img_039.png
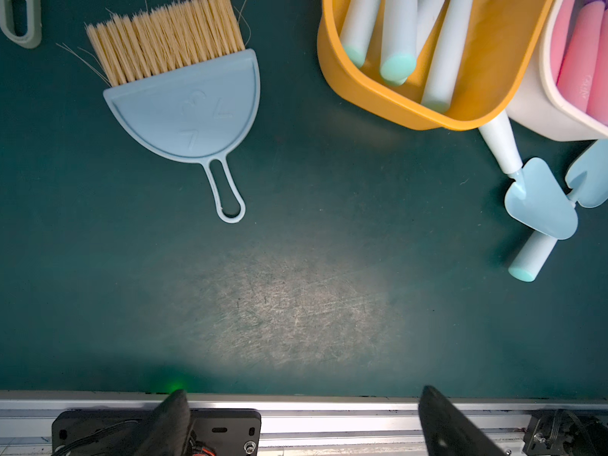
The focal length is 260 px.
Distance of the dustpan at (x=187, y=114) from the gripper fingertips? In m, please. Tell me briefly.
Looks like 0.211 m.
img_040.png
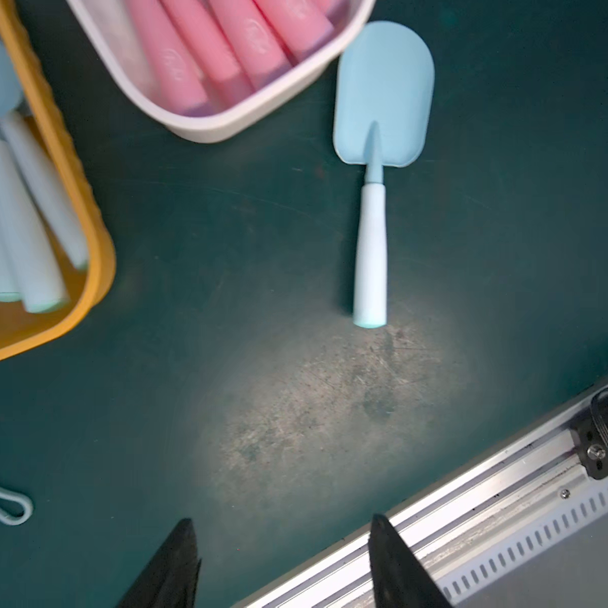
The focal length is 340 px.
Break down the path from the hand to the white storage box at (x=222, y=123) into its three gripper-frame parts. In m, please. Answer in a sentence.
Shift 0.035 m to the left, 0.094 m up and 0.159 m forward.
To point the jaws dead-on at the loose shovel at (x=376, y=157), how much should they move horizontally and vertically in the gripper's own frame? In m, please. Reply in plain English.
0.071 m to the right and 0.074 m up in the gripper's own frame.
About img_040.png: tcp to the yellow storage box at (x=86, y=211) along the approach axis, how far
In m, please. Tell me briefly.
About 0.143 m.
